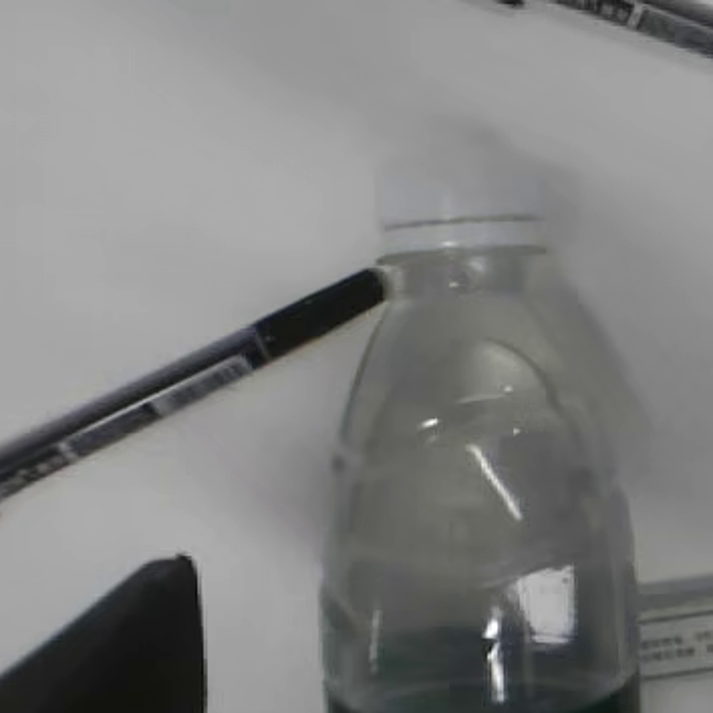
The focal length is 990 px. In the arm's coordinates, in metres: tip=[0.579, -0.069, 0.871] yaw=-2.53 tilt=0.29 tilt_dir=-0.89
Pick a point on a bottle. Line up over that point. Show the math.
Bottle: at (446, 432)
Where the gripper would land: (470, 477)
Offset right in the image ≈ -0.005 m
Offset up in the image ≈ 0.008 m
Image right, in the arm's axes = (cos(yaw), sin(yaw)) = (cos(-2.53), sin(-2.53)) = (-0.819, -0.574)
Image up, in the arm's axes = (-sin(yaw), cos(yaw)) = (0.574, -0.819)
Move = offset right × image right + offset up × image up = -0.005 × (-0.819, -0.574) + 0.008 × (0.574, -0.819) = (0.009, -0.004) m
Goal = tip + move = (0.579, -0.069) + (0.009, -0.004) = (0.588, -0.073) m
Length of the move = √(0.009² + (-0.004)²) = 0.010 m
Already lined up (within 0.02 m)? 0.010 < 0.02, so yes
